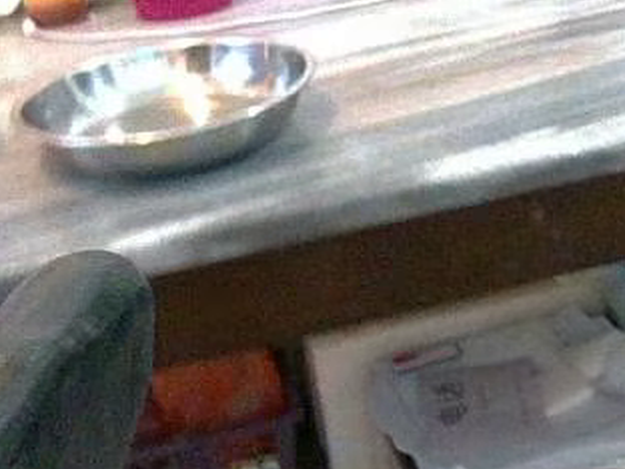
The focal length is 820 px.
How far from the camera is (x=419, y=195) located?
1.218 ft

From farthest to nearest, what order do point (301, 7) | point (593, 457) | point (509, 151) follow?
point (593, 457) > point (301, 7) > point (509, 151)

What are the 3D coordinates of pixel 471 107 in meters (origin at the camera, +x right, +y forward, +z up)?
(0.085, 0.431, 0.068)

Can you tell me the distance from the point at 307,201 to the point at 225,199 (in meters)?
0.04

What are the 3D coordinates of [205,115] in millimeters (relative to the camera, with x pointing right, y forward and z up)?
(-59, 465, 67)

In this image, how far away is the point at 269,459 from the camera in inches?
40.47

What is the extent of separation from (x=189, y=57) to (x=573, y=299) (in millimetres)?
646

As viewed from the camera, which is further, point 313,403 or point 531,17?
point 313,403

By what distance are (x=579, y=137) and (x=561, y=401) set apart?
52.9cm

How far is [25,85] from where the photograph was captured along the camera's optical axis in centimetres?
57.7

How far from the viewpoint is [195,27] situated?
0.66m

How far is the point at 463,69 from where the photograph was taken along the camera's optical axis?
48.3 centimetres

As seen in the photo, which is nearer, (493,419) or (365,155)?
(365,155)

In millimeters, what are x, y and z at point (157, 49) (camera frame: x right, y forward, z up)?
(-92, 499, 111)

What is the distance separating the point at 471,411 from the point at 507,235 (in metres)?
0.49

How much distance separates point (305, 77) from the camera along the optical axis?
41.4 cm

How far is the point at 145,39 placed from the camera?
64.9 centimetres

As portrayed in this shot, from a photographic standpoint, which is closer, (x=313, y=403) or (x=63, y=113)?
(x=63, y=113)

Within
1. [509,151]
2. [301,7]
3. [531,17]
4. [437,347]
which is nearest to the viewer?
[509,151]

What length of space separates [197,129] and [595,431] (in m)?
0.60

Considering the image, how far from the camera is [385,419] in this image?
85.7 cm

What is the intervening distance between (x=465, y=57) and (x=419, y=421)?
46.2 centimetres

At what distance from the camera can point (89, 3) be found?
2.545ft
